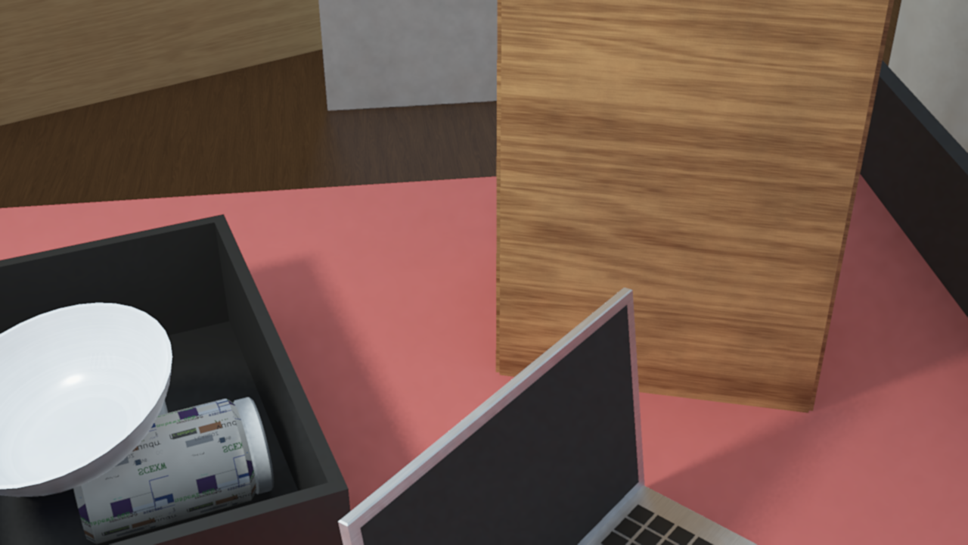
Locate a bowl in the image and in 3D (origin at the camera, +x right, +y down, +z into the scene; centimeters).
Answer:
(77,394), at (-32.8, 9.8, 98.8)

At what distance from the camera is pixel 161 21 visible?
3413mm

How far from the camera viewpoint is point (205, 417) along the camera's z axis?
98.0 cm

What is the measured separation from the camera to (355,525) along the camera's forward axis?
2.424 ft

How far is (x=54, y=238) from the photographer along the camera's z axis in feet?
4.465

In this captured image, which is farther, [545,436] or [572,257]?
[572,257]

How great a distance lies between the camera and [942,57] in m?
2.022

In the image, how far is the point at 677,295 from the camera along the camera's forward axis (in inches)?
42.22

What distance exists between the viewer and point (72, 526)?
39.35 inches

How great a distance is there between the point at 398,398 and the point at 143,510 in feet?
0.884

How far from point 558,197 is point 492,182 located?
16.73 inches

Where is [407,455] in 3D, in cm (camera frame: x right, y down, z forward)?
(-6.7, 16.0, 107.2)

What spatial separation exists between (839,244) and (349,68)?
2454 mm

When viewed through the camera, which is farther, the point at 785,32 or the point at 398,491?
the point at 785,32

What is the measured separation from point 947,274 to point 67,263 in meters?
0.875

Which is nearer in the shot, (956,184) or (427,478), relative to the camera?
(427,478)

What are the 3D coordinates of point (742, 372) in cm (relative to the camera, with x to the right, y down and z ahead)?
(23.3, 9.0, 110.5)

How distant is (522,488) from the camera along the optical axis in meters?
0.877
